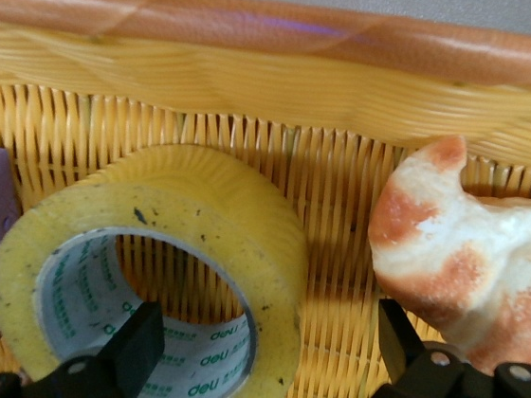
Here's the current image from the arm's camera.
- which way in the cam pic up or down so the jaws face the tape at x=228, y=226
- Up
- Measure how far the croissant at x=483, y=264 is from the gripper's fingertips.
- ~9.1 centimetres
- Is the tape at x=228, y=226 to the gripper's left or to its right?
- Left
